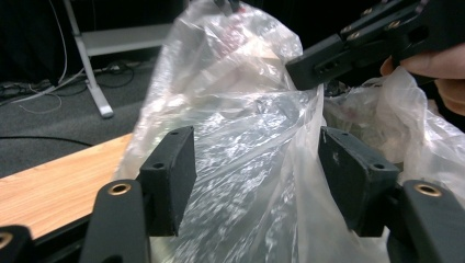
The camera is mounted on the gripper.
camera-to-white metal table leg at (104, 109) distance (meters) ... 1.49
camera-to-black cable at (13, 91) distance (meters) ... 1.59
